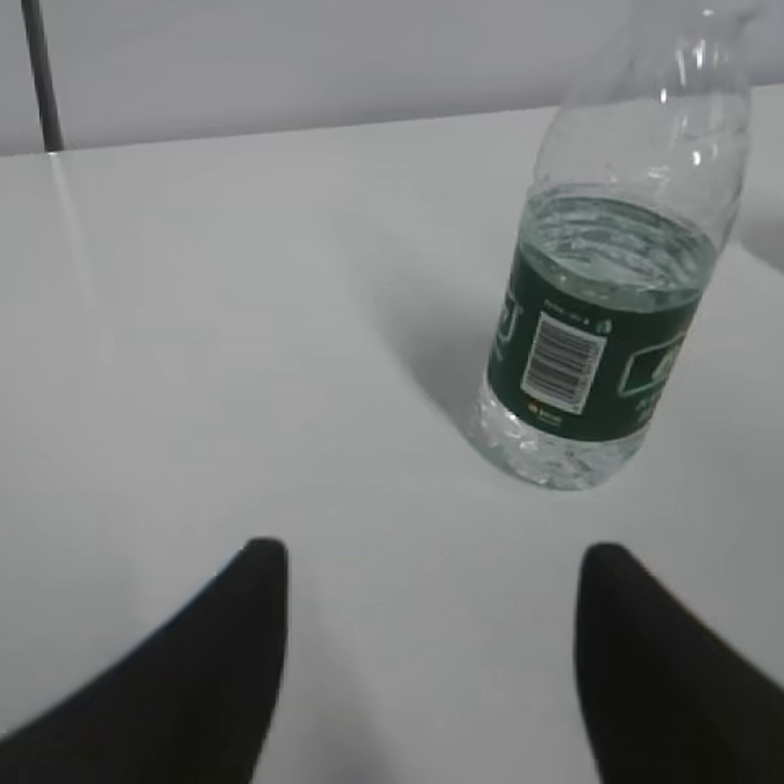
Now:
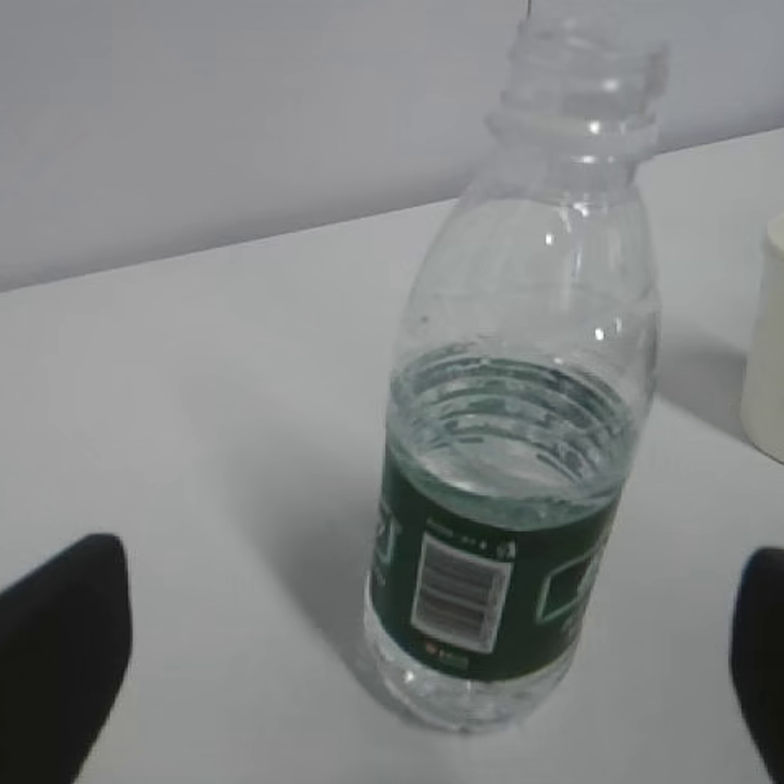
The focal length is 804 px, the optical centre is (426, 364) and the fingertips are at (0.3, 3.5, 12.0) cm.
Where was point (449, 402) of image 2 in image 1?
[572, 212]
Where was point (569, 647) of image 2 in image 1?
[641, 428]
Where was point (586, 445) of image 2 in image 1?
[676, 250]
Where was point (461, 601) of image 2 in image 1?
[563, 368]
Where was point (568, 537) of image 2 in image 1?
[652, 324]
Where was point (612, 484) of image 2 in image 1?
[694, 286]
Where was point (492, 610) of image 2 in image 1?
[586, 377]
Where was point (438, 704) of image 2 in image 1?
[532, 459]
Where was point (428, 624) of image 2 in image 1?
[534, 387]
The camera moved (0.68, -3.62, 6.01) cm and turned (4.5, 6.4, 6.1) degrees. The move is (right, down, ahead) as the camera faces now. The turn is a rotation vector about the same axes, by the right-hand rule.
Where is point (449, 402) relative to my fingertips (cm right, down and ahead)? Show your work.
Same point in image 1: (572, 212)
Lens distortion: small
Without the rotation = (572, 212) rotated by (-4.5, -6.4, -6.1) degrees = (466, 269)
Parallax in y = 269 - 402 = -133 px
Pixels from centre = 269 - 364 = -95 px
Depth = (focal length * move down - pixels from centre * move ahead) / parallax = (804 * (-3.62) - (-95) * 6.01) / (-133) = (-2910.48 - (-570.95)) / (-133) = -2339.53 / (-133) = 17.6 cm
Right of the camera = (x - centre x) * depth / focal length = (449 - 426) * 17.6 / 804 = 0.5 cm
Down from the camera = (y - centre y) * depth / focal length = (402 - 364) * 17.6 / 804 = 0.8 cm
From the fingertips = (right, down, depth) - fingertips = (0.5, 0.8, 17.6) - (0.3, 3.5, 12.0) = (0.2, -2.7, 5.6) cm
Would the fingertips close on that exact spot? no
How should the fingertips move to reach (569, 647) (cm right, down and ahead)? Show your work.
Same point in image 1: (641, 428)
Lens distortion: small
Without the rotation = (641, 428) rotated by (-4.5, -6.4, -6.1) degrees = (557, 472)
Parallax in y = 472 - 647 = -175 px
Pixels from centre = 472 - 364 = 108 px
Depth = (focal length * move down - pixels from centre * move ahead) / parallax = (804 * (-3.62) - 108 * 6.01) / (-175) = (-2910.48 - 649.08) / (-175) = -3559.56 / (-175) = 20.3 cm
Right of the camera = (x - centre x) * depth / focal length = (569 - 426) * 20.3 / 804 = 3.6 cm
Down from the camera = (y - centre y) * depth / focal length = (647 - 364) * 20.3 / 804 = 7.1 cm
From the fingertips = (right, down, depth) - fingertips = (3.6, 7.1, 20.3) - (0.3, 3.5, 12.0) = (3.3, 3.6, 8.3) cm
Would the fingertips close on that exact spot? no
